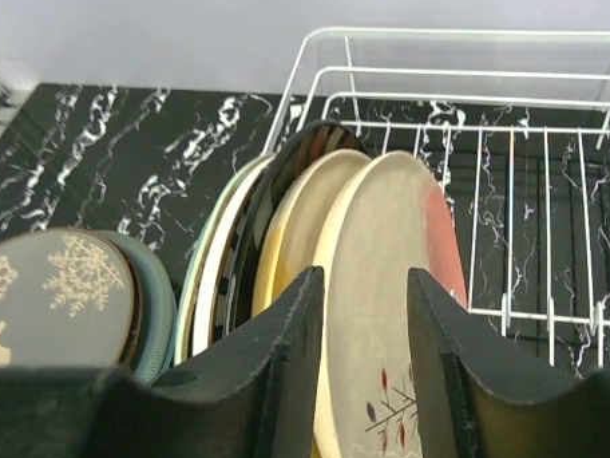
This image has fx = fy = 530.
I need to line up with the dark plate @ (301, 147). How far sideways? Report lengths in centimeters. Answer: 3.3 cm to the left
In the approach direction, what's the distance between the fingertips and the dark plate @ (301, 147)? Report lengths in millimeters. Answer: Approximately 117 mm
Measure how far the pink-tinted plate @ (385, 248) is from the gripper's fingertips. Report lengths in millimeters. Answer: Approximately 140 mm
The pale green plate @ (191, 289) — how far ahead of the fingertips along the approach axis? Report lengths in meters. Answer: Approximately 0.043 m
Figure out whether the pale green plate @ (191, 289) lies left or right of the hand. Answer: Left
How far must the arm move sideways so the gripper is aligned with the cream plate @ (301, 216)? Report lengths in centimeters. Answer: 3.0 cm to the left
